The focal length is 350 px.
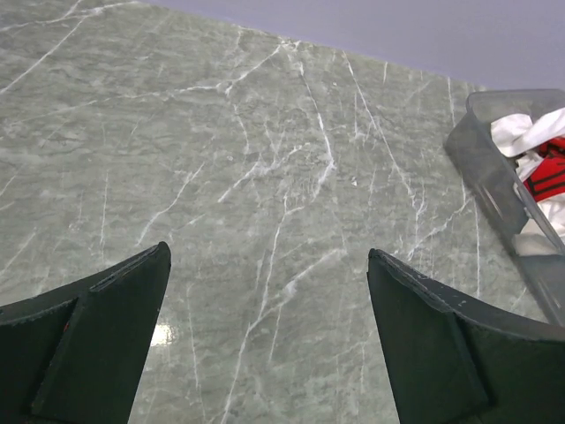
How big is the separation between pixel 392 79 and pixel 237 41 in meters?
0.292

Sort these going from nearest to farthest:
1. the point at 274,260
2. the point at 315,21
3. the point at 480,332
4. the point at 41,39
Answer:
1. the point at 480,332
2. the point at 274,260
3. the point at 41,39
4. the point at 315,21

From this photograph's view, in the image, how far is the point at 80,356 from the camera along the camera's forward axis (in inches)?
3.38

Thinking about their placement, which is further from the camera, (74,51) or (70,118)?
(74,51)

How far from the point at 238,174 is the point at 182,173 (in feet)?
0.226

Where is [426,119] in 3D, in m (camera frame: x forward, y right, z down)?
(0.614, 0.260, -0.169)

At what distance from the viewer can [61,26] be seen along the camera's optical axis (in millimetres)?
456

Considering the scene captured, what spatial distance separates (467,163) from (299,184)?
1.052 ft

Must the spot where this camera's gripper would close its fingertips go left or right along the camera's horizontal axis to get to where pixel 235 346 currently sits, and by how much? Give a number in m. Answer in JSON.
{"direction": "left", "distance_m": 0.040}

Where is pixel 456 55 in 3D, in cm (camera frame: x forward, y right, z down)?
(66.1, 34.0, -30.7)

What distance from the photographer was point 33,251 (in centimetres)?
32.5

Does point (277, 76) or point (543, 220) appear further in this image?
point (277, 76)

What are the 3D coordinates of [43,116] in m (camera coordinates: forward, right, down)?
(0.390, -0.271, -0.112)

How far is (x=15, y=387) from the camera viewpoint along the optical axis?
2.59 inches

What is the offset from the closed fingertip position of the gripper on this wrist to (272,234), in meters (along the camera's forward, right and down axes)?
(0.263, -0.005, 0.006)

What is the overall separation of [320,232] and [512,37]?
555 millimetres

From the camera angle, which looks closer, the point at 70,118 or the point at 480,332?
the point at 480,332

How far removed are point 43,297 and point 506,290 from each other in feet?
1.841

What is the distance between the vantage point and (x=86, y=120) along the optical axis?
40.5 cm

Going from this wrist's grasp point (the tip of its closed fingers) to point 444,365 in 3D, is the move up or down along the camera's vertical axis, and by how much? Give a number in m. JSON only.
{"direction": "down", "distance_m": 0.017}

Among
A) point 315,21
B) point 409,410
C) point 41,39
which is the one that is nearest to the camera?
point 409,410

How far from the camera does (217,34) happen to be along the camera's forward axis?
54.5 cm

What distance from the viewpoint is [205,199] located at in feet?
1.332

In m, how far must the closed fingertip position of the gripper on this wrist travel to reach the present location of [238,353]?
0.229

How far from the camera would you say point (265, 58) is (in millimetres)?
553

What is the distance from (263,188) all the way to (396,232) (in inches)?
7.61

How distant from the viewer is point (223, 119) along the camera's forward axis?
18.47 inches
